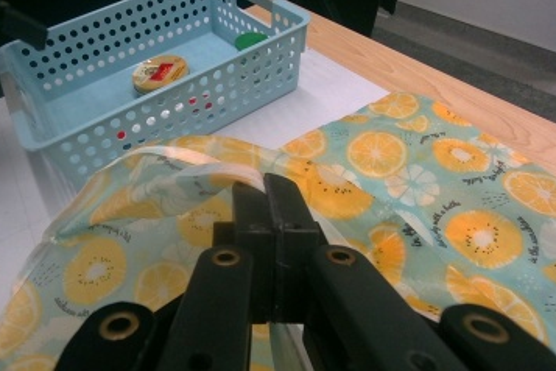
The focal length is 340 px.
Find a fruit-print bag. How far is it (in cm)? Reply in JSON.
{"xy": [422, 195], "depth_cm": 28.2}
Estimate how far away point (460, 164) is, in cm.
28.8
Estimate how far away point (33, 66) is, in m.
0.416
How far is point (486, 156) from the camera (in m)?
0.288
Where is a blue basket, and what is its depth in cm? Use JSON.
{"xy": [84, 70], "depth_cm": 44.4}
